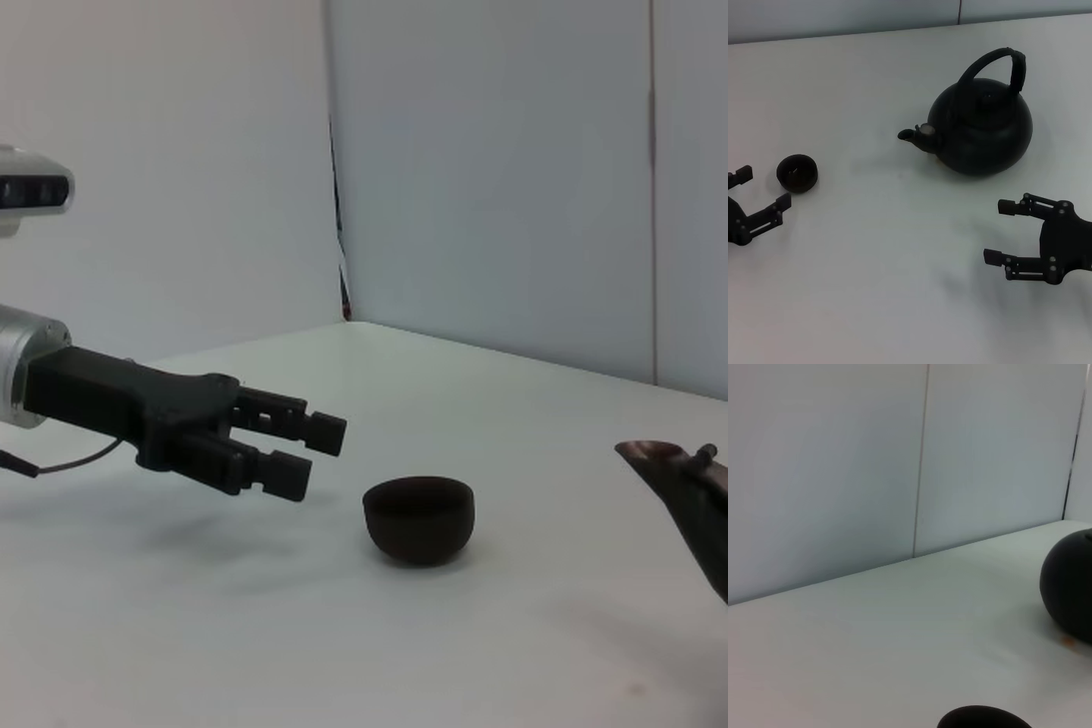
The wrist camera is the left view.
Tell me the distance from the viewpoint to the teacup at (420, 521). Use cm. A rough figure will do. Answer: Approx. 42cm
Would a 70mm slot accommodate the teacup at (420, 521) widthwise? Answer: Yep
